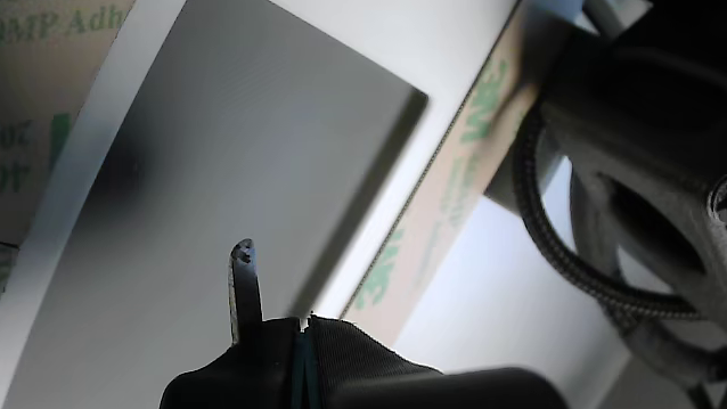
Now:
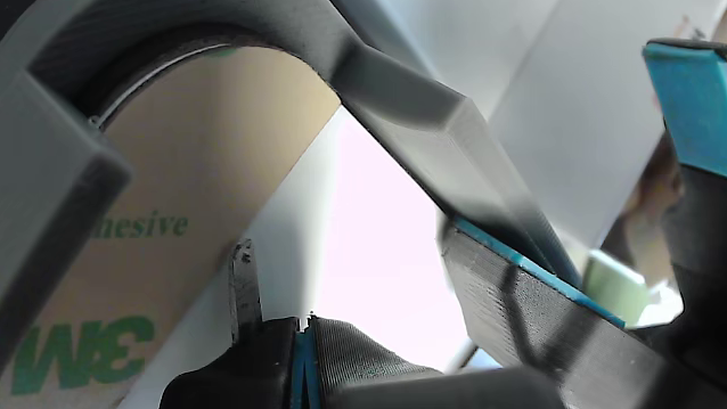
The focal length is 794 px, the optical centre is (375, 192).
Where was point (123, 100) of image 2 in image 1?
out of view
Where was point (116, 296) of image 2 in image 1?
out of view
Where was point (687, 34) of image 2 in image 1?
out of view
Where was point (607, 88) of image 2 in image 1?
out of view
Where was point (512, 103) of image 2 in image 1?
out of view
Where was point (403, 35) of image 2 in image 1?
out of view
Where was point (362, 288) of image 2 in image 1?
out of view
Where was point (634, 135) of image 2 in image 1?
out of view
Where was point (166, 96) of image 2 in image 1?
out of view
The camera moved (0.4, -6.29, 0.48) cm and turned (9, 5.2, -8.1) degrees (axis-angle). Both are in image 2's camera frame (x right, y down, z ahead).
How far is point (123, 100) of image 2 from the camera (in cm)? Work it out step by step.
Match in image 1: out of view, so can't triangulate
Estimated depth ≈ 8.6 cm
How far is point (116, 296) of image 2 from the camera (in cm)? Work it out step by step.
Match in image 1: out of view, so can't triangulate
Estimated depth ≈ 9.8 cm
